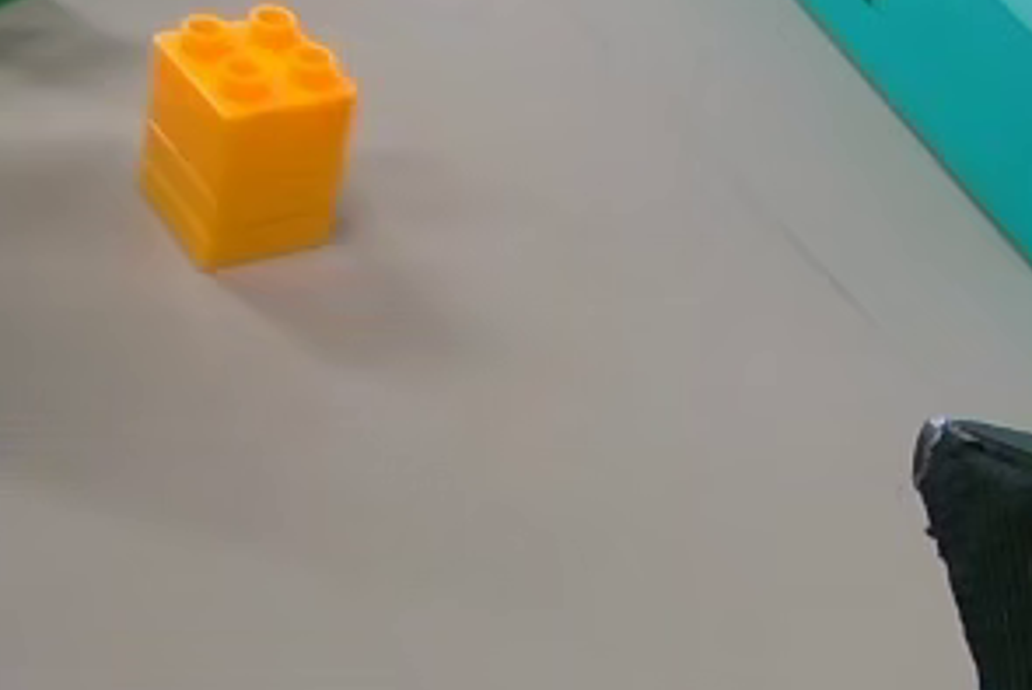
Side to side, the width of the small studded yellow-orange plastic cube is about 1.6 inches.
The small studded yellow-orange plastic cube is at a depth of 10.4 inches.
